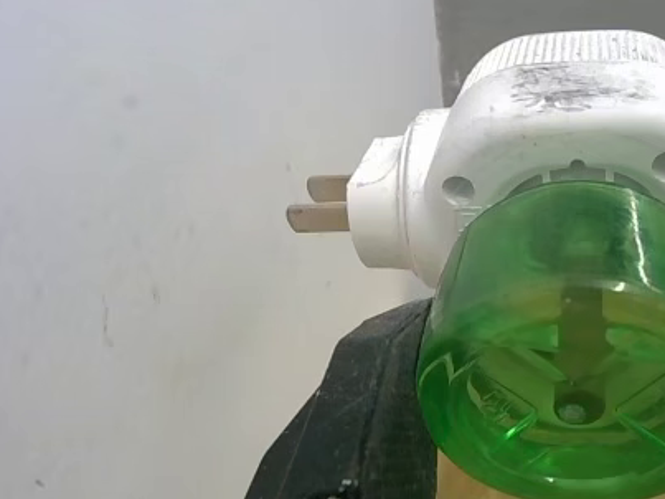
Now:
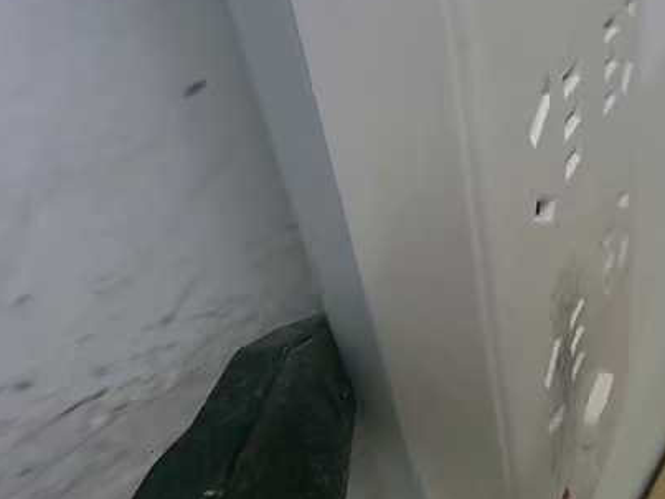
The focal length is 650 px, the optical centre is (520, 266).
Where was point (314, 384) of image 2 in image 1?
on the gripper
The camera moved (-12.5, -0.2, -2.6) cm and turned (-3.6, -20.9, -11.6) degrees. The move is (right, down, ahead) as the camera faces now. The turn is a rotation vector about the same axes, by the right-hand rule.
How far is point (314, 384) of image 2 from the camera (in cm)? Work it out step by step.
Same point in image 1: it moves with the camera, so can't triangulate
Depth ~ 8.4 cm
